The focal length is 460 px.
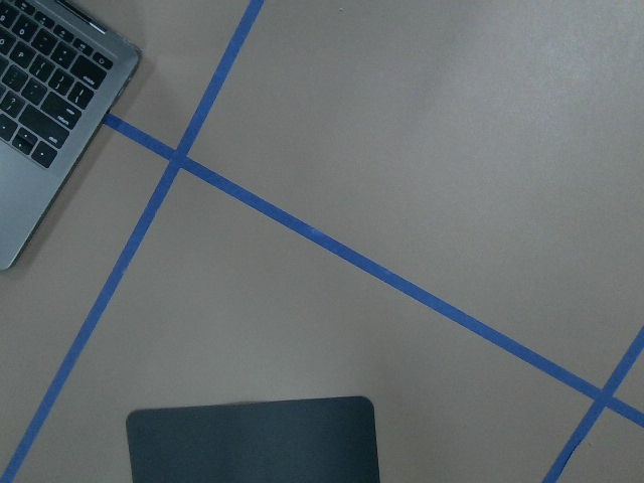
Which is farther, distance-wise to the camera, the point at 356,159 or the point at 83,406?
the point at 83,406

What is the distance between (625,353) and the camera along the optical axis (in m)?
0.368

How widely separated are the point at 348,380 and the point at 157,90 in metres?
0.282

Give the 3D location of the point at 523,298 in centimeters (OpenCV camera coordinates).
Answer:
(16.0, 4.6, 36.9)

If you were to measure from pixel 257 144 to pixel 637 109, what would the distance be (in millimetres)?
295

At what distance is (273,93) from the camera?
0.367 meters

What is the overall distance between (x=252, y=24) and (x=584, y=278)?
329mm

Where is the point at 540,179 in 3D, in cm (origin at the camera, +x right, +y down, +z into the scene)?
(17.0, -4.7, 36.1)

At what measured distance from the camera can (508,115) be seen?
359mm

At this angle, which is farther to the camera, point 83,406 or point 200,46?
point 83,406

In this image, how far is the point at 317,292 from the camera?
377 mm

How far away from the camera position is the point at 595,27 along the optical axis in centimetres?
35.1

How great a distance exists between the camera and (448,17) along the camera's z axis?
1.168 feet

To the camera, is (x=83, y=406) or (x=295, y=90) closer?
(x=295, y=90)

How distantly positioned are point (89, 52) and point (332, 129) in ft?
0.661

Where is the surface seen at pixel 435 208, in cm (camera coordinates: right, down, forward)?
(8.9, -2.5, 36.7)

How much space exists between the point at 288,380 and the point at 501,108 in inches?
10.86

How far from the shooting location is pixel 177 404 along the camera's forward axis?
0.390m

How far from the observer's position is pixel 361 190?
0.369 m

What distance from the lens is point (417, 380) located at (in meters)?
0.378

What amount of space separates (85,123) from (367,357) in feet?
0.968
